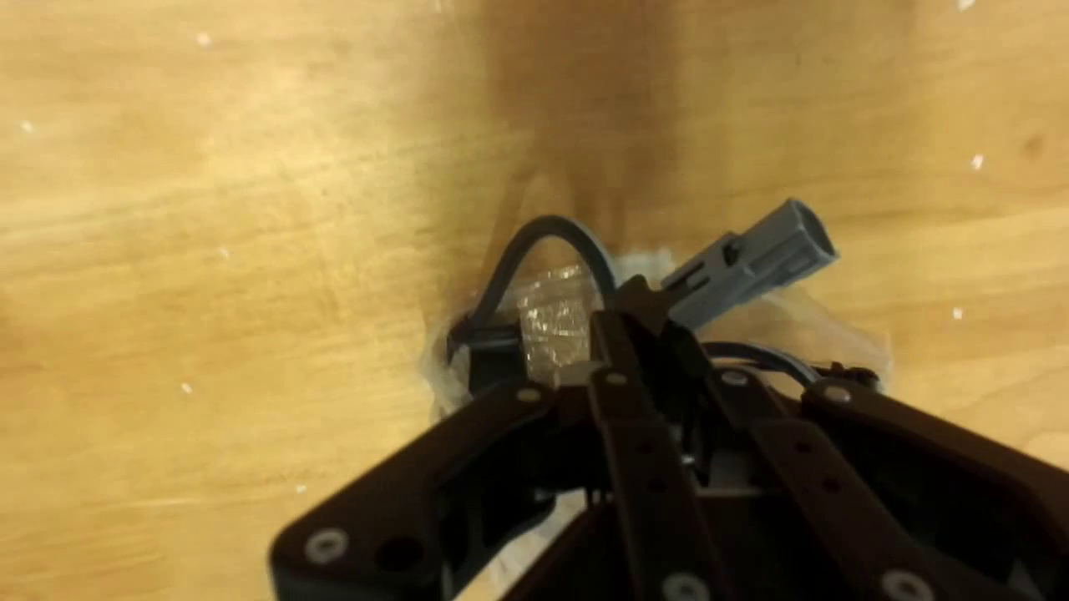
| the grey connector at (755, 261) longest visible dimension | 4.2 cm |
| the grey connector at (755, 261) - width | 1.8 cm |
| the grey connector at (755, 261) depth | 15.0 cm |
